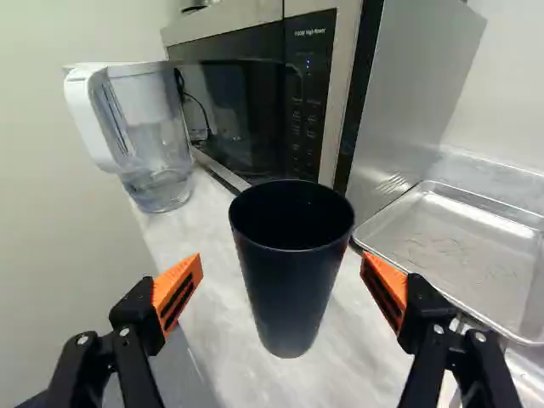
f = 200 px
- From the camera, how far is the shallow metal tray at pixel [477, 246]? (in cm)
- About 34.0 cm from the camera.
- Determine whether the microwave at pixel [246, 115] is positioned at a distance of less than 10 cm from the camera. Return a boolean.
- False
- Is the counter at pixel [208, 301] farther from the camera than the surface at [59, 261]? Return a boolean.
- False
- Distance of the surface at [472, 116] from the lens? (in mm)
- That's 421 mm.
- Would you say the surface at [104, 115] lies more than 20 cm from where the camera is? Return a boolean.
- True
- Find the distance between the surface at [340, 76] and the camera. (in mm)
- Its depth is about 175 mm.
